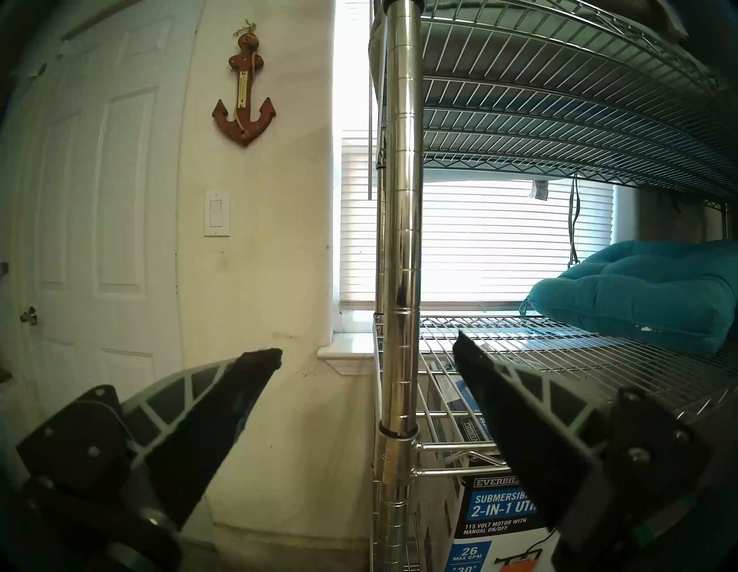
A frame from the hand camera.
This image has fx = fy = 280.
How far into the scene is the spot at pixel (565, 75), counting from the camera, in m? About 0.269 m
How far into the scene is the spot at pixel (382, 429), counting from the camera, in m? About 0.187 m
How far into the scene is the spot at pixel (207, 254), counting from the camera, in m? About 0.693 m
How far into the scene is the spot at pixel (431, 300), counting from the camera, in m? About 0.779 m
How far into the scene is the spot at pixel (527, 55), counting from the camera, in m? About 0.249 m
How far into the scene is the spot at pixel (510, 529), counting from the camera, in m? About 0.243 m
